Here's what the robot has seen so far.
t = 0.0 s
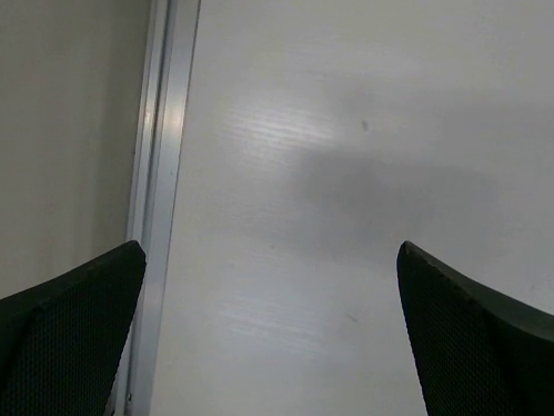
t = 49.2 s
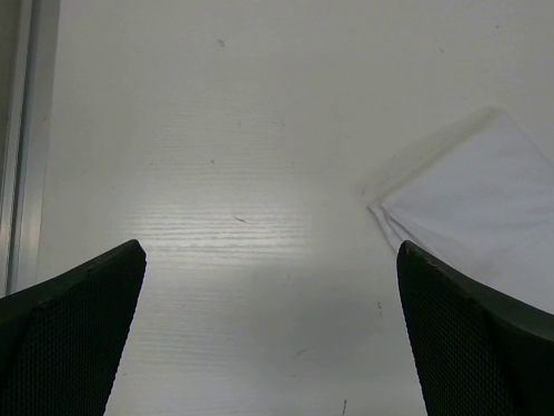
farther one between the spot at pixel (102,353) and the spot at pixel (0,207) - the spot at pixel (0,207)
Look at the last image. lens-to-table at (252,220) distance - 390 mm
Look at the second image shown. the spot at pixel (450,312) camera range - 98 mm
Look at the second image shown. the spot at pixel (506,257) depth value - 391 mm
